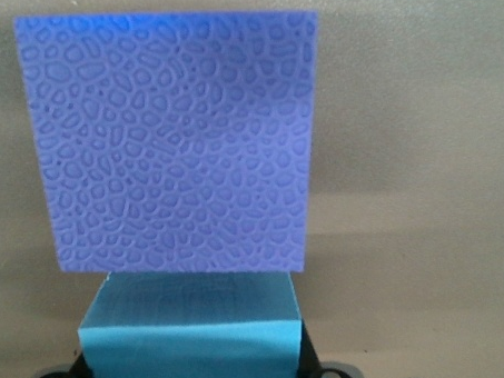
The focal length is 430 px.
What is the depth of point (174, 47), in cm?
8.9
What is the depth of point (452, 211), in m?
0.161
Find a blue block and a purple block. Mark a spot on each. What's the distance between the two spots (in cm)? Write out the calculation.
Blue block: pixel (190, 354), depth ≈ 11.9 cm
Purple block: pixel (170, 119), depth ≈ 9.4 cm
Gap across the image ≈ 6.2 cm
Depth gap = 11.9 − 9.4 = 2.5 cm
Straight-line distance = √(gap across the image² + depth gap²) = √(6.2² + 2.5²) = 6.7 cm
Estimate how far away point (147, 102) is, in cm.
9.3
